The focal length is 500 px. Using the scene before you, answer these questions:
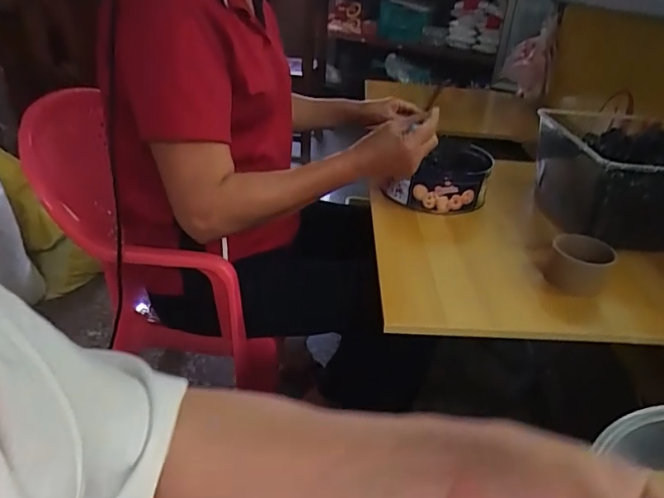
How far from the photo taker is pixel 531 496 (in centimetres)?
22.0

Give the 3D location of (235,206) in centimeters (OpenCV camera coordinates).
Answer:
(-12.6, -5.6, 67.0)

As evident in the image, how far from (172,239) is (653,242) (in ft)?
2.688

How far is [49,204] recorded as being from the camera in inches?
31.58

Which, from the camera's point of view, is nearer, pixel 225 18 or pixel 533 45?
pixel 225 18

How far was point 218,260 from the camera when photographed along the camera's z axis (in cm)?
78.5

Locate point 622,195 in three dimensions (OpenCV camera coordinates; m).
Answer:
(0.435, -0.080, 0.729)

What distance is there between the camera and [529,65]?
6.640 feet

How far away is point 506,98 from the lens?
2.239 meters

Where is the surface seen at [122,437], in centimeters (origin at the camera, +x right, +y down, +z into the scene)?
(-11.8, 10.6, 29.1)

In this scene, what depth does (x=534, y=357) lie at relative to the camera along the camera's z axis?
795 millimetres

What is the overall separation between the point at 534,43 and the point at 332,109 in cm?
121.6

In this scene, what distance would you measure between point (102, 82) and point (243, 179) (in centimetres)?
33.7

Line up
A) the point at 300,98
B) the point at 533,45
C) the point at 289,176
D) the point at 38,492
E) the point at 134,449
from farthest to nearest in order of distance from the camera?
the point at 533,45 → the point at 300,98 → the point at 289,176 → the point at 134,449 → the point at 38,492

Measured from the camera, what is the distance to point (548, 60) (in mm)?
2002

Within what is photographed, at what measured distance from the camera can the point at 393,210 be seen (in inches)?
34.38

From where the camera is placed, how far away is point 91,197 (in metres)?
0.974

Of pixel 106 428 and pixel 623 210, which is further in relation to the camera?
pixel 623 210

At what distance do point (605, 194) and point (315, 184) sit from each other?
432mm

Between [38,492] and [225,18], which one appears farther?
[225,18]

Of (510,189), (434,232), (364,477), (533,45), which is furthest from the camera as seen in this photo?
(533,45)

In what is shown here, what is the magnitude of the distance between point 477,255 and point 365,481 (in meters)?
0.572
